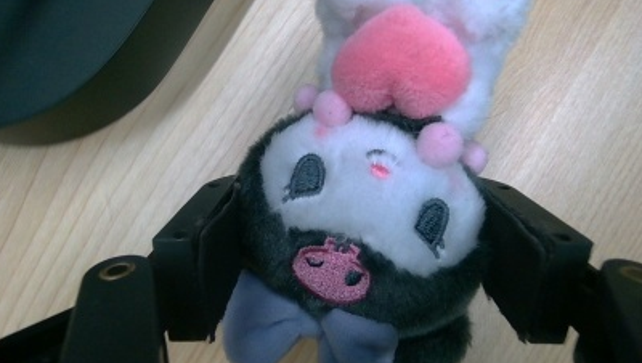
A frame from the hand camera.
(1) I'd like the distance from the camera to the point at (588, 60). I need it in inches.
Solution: 5.2 inches.
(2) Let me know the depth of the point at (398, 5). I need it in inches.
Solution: Depth: 2.7 inches.
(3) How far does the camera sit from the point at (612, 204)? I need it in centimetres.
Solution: Somewhere near 13.0 centimetres.
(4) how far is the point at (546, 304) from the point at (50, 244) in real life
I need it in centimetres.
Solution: Roughly 17.7 centimetres.
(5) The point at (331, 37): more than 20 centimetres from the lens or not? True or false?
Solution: false
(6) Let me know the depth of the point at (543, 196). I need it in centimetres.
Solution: 13.2 centimetres from the camera.
